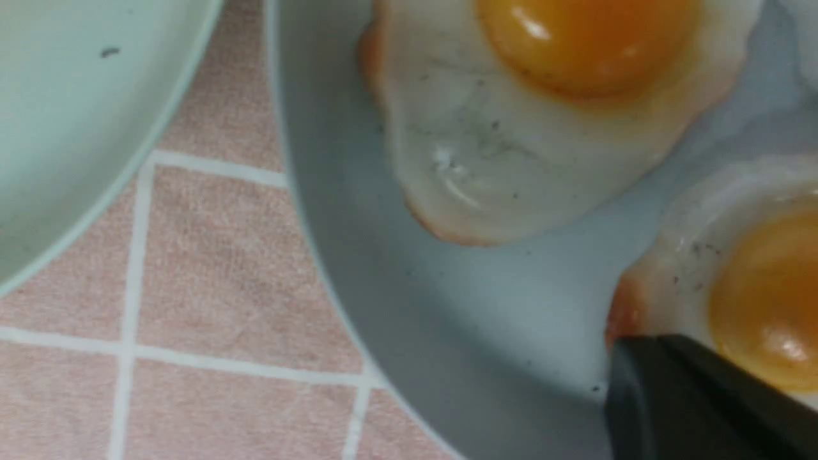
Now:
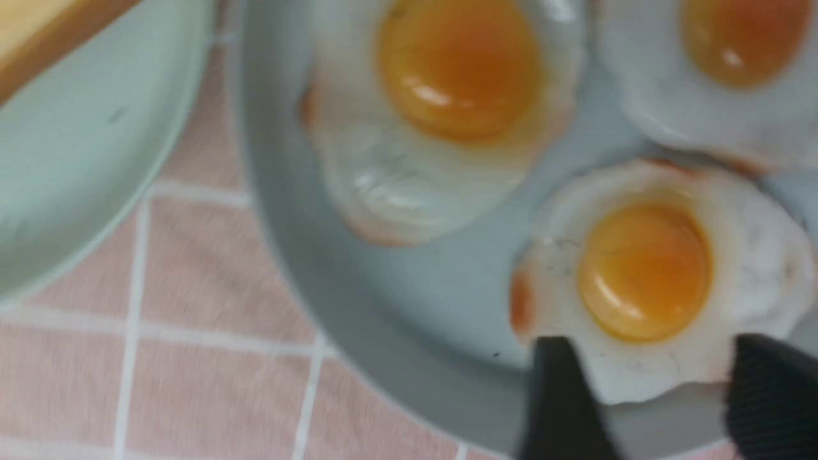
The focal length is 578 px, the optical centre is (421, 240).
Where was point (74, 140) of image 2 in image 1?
[46, 91]
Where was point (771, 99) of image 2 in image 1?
out of view
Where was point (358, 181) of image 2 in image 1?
[435, 154]
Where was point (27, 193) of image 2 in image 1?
out of view
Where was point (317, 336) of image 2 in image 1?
[364, 364]
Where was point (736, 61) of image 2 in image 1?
out of view
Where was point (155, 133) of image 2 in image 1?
[156, 81]
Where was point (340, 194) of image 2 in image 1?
[409, 174]
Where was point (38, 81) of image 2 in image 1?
out of view
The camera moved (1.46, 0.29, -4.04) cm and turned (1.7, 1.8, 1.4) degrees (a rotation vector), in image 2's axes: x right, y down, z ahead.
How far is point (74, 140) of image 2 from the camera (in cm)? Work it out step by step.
Match in image 1: (46, 91)
Lens distortion: small
Without the rotation = (46, 91) rotated by (-1.7, -1.8, -1.4) degrees = (19, 116)
Parallax in x = 19 - 74 = -55 px
Pixels from centre = 19 - 421 = -402 px
Depth = (focal length * move right - pixels from centre * move ahead) / parallax = (578 * 1.46 - (-402) * (-4.04)) / (-55) = (843.88 - 1624.08) / (-55) = -780.2 / (-55) = 14.2 cm
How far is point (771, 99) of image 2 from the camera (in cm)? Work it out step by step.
Match in image 1: out of view, so can't triangulate
Depth: about 15.8 cm
